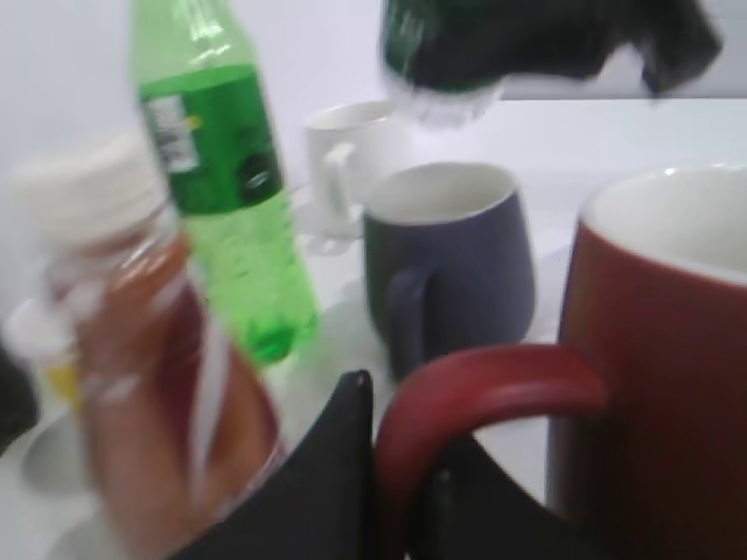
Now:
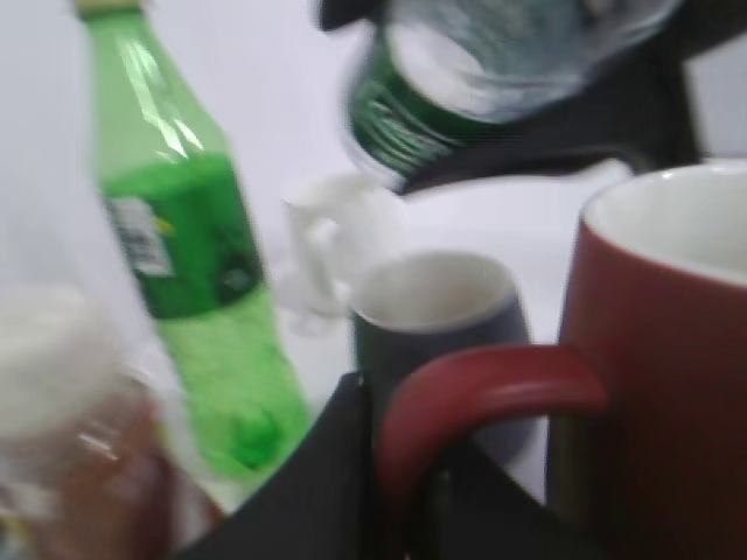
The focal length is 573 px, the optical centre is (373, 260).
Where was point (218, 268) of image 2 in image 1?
[242, 168]
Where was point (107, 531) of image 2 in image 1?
[146, 334]
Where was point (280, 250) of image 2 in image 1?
[300, 183]
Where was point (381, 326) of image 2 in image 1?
[391, 222]
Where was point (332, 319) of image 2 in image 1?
[345, 240]
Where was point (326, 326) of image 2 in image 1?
[339, 246]
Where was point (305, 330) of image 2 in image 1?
[321, 252]
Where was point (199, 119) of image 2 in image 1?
[225, 22]
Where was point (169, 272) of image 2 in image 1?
[196, 167]
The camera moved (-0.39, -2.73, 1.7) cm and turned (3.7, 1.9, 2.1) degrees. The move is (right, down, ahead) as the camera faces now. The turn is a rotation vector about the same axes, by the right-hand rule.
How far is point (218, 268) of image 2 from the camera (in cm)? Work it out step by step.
In image 1: (242, 168)
Lens distortion: small
With the camera's turn undone = (242, 168) rotated by (-3.7, -1.9, -2.1) degrees = (220, 210)
Parallax in y = 210 - 268 = -58 px
Pixels from centre = 210 - 260 = -50 px
Depth = (focal length * move down - pixels from centre * move ahead) / parallax = (573 * (-2.73) - (-50) * 1.7) / (-58) = (-1564.29 - (-85)) / (-58) = -1479.29 / (-58) = 25.5 cm
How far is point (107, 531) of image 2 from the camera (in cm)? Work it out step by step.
In image 1: (146, 334)
Lens distortion: small
With the camera's turn undone = (146, 334) rotated by (-3.7, -1.9, -2.1) degrees = (125, 382)
Parallax in y = 382 - 531 = -149 px
Pixels from centre = 382 - 260 = 122 px
Depth = (focal length * move down - pixels from centre * move ahead) / parallax = (573 * (-2.73) - 122 * 1.7) / (-149) = (-1564.29 - 207.4) / (-149) = -1771.69 / (-149) = 11.9 cm
